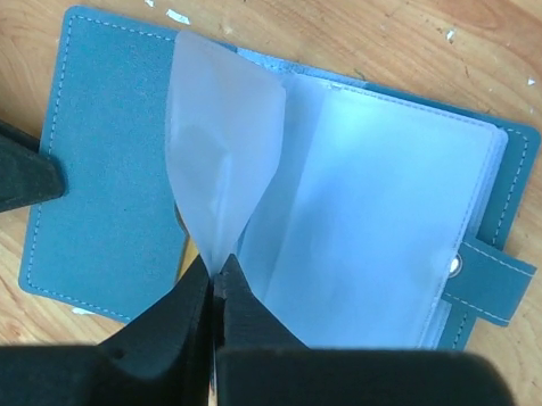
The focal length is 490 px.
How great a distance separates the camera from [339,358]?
1.35 inches

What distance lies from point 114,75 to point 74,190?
4.3cm

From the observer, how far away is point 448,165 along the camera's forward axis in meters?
0.156

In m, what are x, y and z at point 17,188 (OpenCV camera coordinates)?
(-0.085, -0.005, 0.158)

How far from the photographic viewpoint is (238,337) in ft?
0.269

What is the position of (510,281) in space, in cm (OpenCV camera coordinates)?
(7.5, 2.5, 15.8)

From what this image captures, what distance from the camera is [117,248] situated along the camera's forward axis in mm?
171

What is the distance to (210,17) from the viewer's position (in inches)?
6.38

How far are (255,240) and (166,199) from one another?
0.034 meters

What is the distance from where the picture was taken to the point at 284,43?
162 mm

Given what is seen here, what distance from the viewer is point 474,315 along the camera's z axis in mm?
168

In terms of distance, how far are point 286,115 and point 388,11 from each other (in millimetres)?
46

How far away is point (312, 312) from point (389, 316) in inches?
1.02

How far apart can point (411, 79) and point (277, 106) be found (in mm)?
47

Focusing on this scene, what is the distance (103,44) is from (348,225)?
0.332 ft

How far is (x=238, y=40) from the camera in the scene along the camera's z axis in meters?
0.163

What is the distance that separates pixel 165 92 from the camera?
0.160 metres

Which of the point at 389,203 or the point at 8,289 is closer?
the point at 389,203

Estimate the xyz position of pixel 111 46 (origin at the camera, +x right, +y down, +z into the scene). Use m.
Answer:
(-0.053, -0.052, 0.159)
